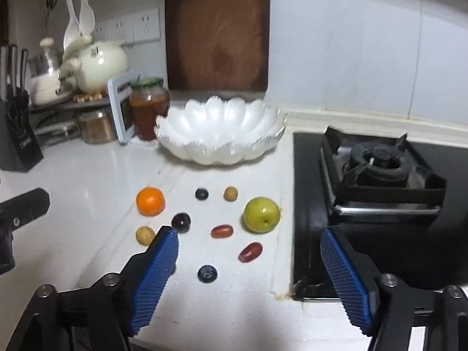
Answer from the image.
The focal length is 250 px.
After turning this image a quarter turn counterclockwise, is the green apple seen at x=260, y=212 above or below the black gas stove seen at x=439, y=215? below
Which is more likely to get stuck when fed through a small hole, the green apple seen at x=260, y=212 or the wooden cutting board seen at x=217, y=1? the wooden cutting board
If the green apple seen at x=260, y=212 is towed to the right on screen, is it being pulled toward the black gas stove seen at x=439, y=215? yes
